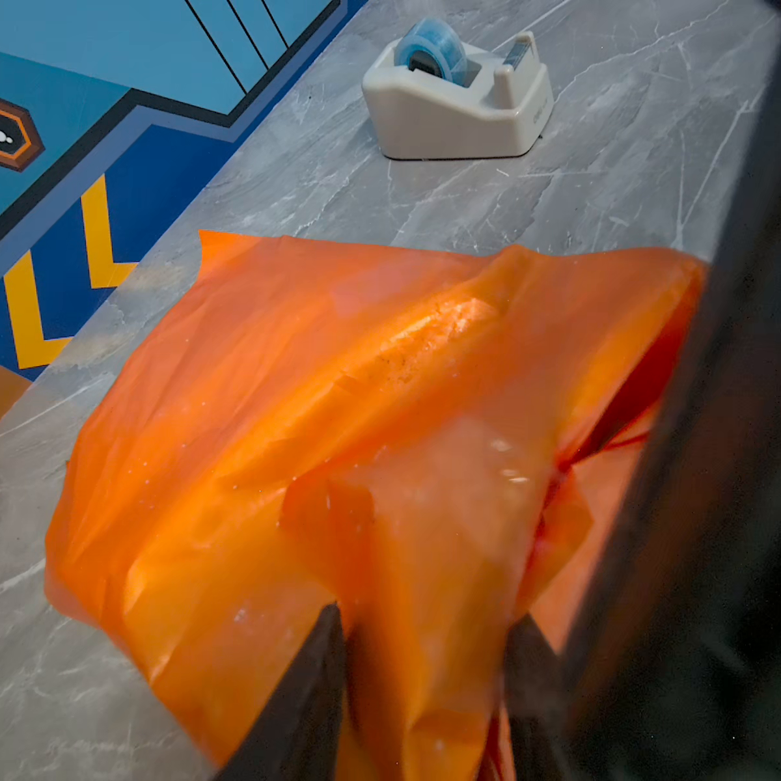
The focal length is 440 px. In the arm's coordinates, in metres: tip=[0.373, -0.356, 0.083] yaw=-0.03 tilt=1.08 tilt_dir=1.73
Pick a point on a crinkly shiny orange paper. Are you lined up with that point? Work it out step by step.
Crinkly shiny orange paper: at (323, 405)
Spot straight below the gripper: (422, 636)
Error right in the picture ≈ -0.024 m
Error up in the picture ≈ 0.052 m
Picture right, in the arm's axes = (cos(yaw), sin(yaw)) = (cos(-0.03), sin(-0.03)) = (1.000, -0.030)
Picture up, in the arm's axes = (-sin(yaw), cos(yaw)) = (0.030, 1.000)
Move = error right × picture right + error up × picture up = -0.024 × (1.000, -0.030) + 0.052 × (0.030, 1.000) = (-0.022, 0.053) m
New position = tip + move = (0.373, -0.356) + (-0.022, 0.053) = (0.351, -0.303) m
Distance to move = √((-0.022)² + 0.053²) = 0.057 m
Lined up (within 0.02 m)? 0.057 ≥ 0.02, so no
